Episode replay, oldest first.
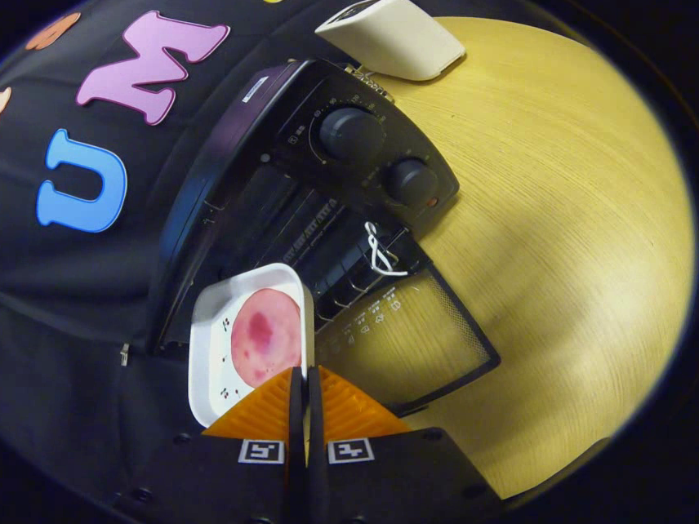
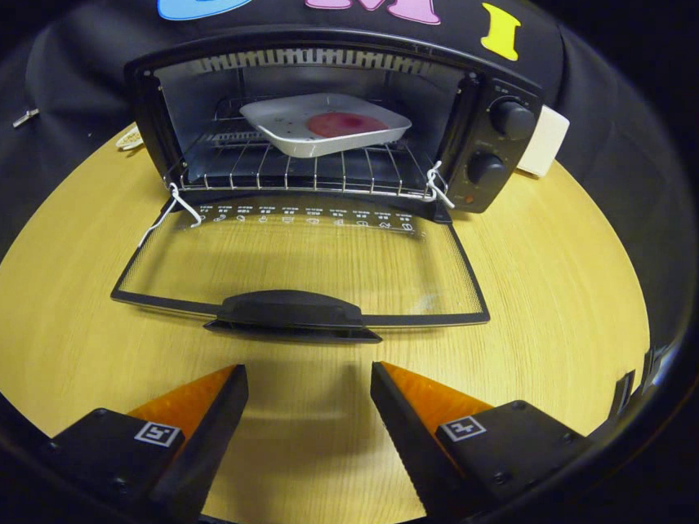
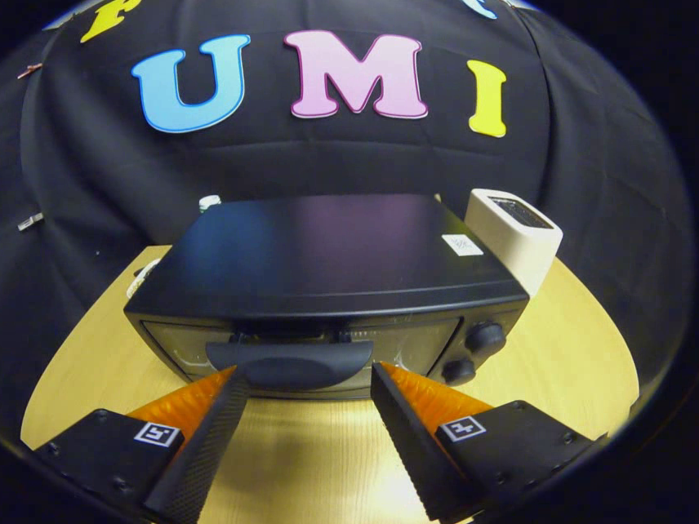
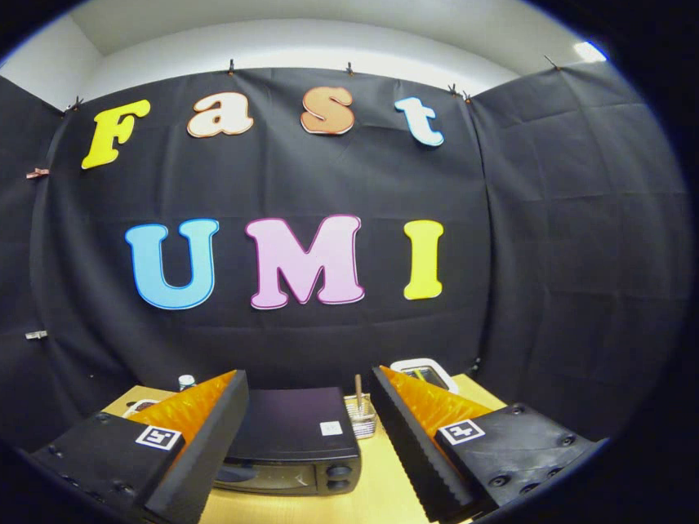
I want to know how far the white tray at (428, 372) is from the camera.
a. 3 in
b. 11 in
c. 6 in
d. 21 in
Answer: d
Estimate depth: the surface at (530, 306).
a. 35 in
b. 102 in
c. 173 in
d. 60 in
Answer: a
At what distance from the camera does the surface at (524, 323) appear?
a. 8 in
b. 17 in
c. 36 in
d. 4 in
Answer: c
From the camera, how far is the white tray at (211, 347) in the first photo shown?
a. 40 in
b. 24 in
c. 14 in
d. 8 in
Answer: d
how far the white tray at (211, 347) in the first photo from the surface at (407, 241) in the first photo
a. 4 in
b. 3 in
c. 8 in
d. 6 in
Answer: c
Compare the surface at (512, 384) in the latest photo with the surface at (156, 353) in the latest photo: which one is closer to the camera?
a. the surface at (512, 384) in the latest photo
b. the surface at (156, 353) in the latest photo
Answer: b
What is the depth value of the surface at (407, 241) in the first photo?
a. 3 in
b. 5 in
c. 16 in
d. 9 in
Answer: d
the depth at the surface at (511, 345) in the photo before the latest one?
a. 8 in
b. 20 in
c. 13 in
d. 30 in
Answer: c
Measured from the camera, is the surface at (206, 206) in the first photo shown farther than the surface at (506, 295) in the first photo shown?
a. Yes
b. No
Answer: b
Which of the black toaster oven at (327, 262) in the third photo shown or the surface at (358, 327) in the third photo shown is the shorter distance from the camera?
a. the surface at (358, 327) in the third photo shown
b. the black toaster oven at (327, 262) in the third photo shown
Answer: a
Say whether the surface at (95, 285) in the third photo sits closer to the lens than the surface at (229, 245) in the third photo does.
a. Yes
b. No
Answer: b
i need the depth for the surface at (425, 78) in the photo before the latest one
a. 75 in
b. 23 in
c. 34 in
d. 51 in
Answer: b
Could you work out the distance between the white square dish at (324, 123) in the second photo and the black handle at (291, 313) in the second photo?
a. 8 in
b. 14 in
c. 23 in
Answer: a
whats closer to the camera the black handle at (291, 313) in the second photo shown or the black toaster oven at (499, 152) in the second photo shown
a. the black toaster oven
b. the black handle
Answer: b
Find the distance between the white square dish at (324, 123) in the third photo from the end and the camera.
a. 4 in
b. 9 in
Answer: b
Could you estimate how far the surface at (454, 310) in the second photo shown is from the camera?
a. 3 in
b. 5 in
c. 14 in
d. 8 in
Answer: d
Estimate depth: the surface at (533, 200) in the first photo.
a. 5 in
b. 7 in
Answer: b
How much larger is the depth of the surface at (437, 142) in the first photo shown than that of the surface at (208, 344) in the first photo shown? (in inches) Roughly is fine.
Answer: 3 in
